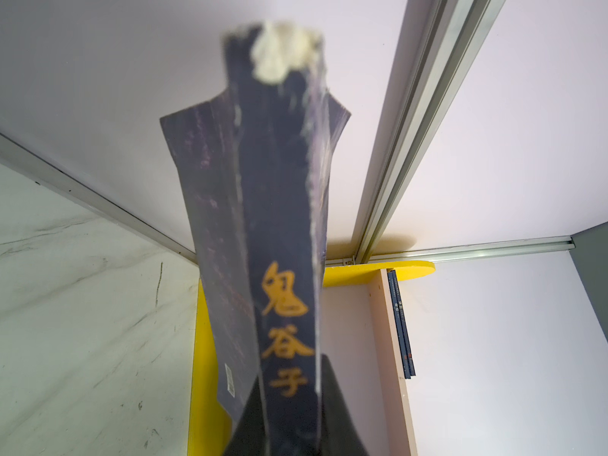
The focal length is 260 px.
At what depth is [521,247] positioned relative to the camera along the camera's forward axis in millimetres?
717

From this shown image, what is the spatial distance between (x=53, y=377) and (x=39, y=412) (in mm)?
26

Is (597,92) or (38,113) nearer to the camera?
(38,113)

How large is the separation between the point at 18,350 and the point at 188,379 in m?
0.316

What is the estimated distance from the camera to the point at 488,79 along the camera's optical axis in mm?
229

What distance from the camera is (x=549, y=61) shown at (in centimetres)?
21.9

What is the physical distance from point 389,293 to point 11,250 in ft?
1.783

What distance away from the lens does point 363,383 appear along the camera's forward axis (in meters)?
0.658

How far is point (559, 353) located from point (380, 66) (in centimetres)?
82.2

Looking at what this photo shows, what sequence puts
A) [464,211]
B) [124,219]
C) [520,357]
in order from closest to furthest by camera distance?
1. [124,219]
2. [464,211]
3. [520,357]

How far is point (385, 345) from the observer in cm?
56.9

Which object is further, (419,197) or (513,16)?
(419,197)

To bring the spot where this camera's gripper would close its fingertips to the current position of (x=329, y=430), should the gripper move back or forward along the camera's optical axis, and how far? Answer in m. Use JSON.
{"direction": "back", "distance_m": 0.040}

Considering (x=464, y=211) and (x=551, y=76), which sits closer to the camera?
(x=551, y=76)

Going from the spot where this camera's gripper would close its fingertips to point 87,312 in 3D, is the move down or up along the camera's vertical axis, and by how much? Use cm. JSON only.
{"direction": "down", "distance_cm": 4.3}

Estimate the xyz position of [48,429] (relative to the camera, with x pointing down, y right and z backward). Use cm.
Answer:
(18.1, -24.6, -24.2)

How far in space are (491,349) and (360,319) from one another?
32.5 cm

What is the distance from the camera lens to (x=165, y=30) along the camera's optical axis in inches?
6.85

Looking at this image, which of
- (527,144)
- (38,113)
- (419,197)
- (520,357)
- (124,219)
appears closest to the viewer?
(38,113)

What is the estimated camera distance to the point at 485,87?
23.6cm

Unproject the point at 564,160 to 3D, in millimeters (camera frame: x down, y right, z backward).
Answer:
(-87, 355, -360)

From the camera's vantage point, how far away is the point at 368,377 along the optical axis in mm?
662

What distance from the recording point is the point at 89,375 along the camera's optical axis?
0.941ft

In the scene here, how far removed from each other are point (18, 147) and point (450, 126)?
1.464 feet

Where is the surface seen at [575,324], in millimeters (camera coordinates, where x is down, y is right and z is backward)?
(225, 680, -668)

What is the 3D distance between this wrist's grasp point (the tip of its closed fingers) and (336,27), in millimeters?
205

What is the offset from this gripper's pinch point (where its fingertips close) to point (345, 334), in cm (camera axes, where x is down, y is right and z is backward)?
(21.7, 11.4, -60.2)
